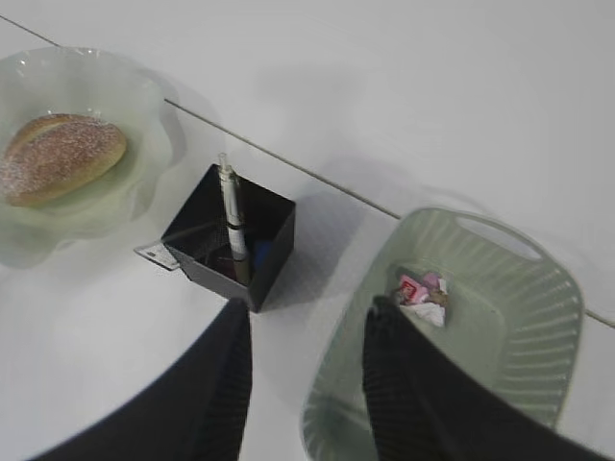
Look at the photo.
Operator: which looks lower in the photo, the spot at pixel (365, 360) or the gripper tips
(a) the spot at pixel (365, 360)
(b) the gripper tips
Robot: a
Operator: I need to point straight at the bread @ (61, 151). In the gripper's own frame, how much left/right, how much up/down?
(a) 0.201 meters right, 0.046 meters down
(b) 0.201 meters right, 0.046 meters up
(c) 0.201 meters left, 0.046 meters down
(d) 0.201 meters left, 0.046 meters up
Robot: c
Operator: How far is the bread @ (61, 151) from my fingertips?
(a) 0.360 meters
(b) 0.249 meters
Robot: a
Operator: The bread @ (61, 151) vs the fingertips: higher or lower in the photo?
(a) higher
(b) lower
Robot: a
